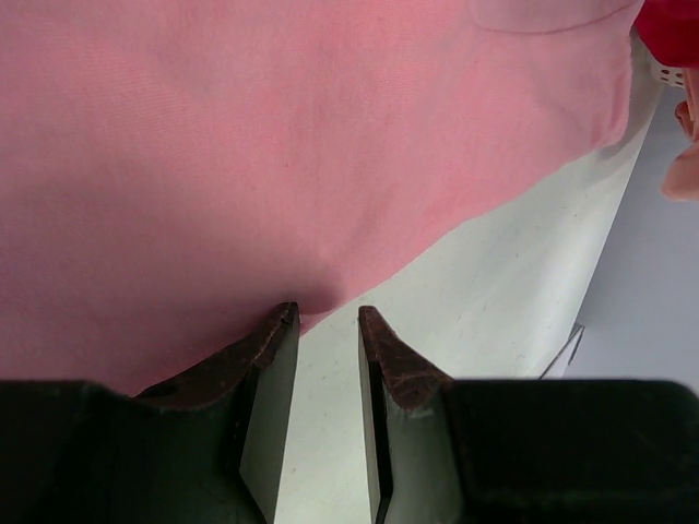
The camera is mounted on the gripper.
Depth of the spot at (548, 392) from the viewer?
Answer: 3.5 cm, roughly.
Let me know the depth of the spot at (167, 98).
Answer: Maybe 9.1 cm.
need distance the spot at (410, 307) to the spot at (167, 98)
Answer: Around 16.0 cm.
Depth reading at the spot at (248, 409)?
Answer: Its depth is about 8.4 cm.
